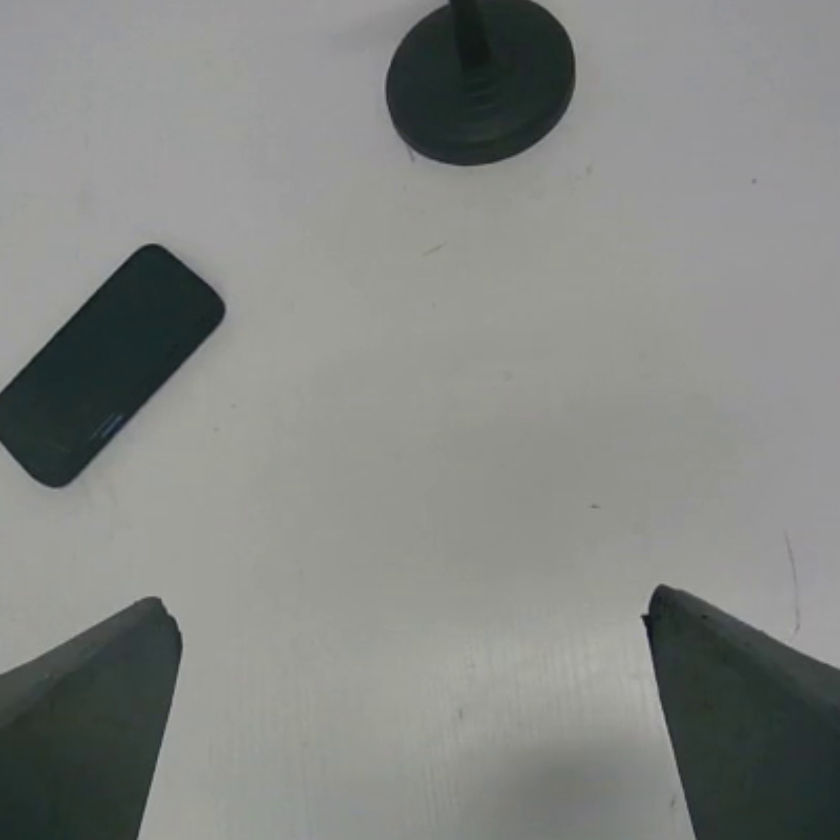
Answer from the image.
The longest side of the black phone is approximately 5.9 in.
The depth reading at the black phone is 18.7 in.
